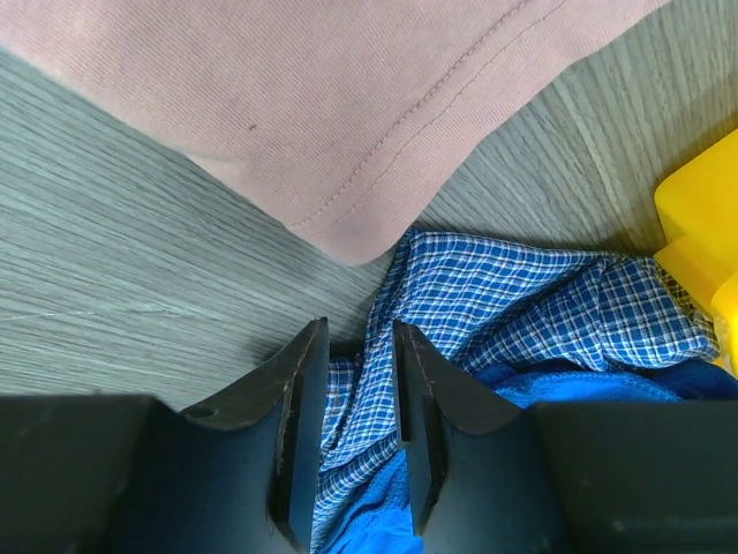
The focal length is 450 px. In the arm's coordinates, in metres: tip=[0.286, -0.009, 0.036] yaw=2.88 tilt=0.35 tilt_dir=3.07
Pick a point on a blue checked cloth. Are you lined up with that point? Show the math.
Blue checked cloth: pixel (490, 300)
Spot straight below the gripper: (341, 280)
Error right in the image ~ 0.058 m
Error up in the image ~ -0.021 m
Image right, in the arm's axes = (cos(yaw), sin(yaw)) = (cos(2.88), sin(2.88)) = (-0.966, 0.259)
Image up, in the arm's axes = (-sin(yaw), cos(yaw)) = (-0.259, -0.966)
Move = error right * image right + error up * image up = 0.058 * (-0.966, 0.259) + (-0.021) * (-0.259, -0.966) = (-0.051, 0.035) m
Goal = tip + move = (0.286, -0.009) + (-0.051, 0.035) = (0.235, 0.026) m
Distance to move = sqrt((-0.051)**2 + 0.035**2) = 0.062 m
Lined up (within 0.02 m)? 0.062 >= 0.02, so no
